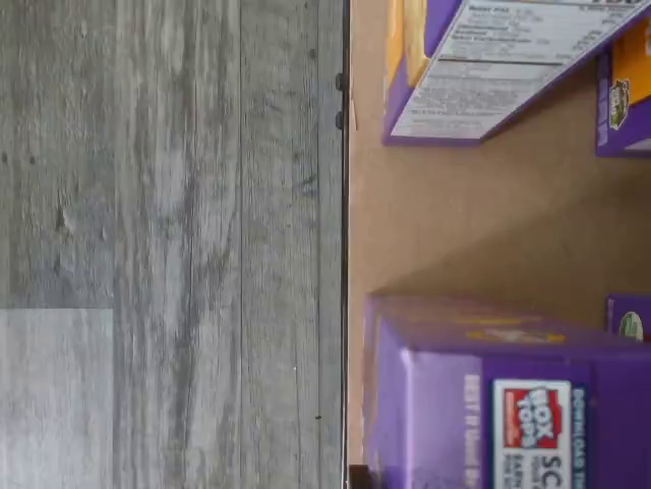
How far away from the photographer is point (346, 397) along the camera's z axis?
1.025 feet

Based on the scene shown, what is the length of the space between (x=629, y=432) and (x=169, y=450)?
315 millimetres

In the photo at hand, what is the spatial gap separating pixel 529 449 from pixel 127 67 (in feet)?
1.117

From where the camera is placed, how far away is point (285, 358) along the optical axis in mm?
374

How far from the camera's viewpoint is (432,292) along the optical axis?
12.06 inches

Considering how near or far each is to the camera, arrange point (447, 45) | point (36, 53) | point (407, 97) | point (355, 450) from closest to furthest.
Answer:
1. point (447, 45)
2. point (407, 97)
3. point (355, 450)
4. point (36, 53)

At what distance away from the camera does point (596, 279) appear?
1.005 ft

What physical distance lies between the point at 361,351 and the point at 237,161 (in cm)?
14.8

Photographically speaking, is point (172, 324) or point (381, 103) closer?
point (381, 103)

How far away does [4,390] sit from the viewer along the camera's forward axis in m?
0.368

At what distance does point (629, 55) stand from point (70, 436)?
1.183 ft

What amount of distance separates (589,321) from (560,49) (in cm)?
17.8

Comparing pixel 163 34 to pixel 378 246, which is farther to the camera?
pixel 163 34

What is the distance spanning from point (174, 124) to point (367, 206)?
5.58 inches

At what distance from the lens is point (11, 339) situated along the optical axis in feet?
1.209

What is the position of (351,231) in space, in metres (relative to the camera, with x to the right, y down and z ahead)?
(0.009, -0.012, 0.307)

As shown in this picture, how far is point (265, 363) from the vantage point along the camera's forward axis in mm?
373

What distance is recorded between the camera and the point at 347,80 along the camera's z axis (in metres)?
0.314

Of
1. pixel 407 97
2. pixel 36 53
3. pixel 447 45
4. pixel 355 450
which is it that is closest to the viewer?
pixel 447 45

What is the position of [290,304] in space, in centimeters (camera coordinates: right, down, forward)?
(-2.7, 3.0, 37.4)

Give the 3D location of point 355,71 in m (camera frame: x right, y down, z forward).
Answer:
(0.011, -0.092, 0.310)

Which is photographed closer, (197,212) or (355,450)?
(355,450)

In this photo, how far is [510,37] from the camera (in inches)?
6.24
